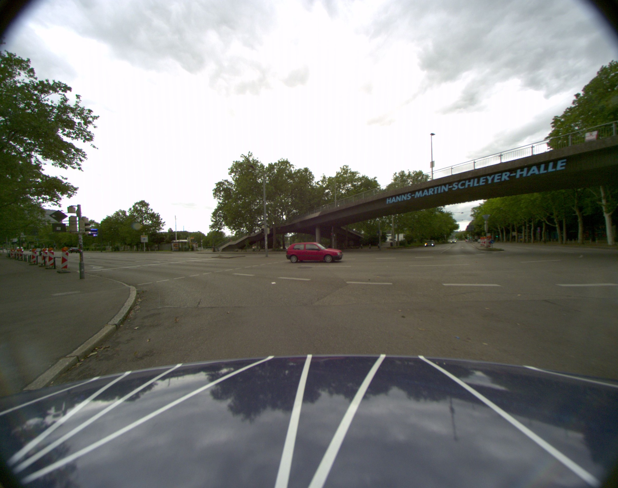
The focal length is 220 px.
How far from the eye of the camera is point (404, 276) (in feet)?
27.6

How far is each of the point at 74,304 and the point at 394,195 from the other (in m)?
23.6

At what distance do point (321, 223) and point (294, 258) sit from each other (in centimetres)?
2169

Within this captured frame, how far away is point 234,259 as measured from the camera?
21506mm

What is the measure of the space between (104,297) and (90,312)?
179 cm

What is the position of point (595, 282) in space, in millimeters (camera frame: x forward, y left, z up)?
(6593, -8677, -1103)

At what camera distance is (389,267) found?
11079mm

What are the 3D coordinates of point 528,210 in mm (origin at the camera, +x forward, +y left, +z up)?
(48922, -49269, 8031)

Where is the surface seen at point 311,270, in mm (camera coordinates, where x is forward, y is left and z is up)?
(10896, -89, -1205)

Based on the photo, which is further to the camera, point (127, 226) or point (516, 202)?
point (127, 226)

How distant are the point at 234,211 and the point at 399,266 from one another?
30993 mm

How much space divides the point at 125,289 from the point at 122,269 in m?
10.3

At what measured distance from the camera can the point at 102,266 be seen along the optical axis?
18456 millimetres

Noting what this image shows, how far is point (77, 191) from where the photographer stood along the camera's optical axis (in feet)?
85.0

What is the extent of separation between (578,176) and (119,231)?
314 ft

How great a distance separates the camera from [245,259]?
68.4 feet

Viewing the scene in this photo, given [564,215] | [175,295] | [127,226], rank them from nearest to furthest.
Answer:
[175,295] → [564,215] → [127,226]

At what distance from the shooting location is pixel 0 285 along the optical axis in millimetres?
9795

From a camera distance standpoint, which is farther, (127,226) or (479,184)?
(127,226)

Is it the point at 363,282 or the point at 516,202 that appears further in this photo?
the point at 516,202

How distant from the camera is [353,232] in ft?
185

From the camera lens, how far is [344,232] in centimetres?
5116

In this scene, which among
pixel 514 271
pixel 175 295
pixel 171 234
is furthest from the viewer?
pixel 171 234
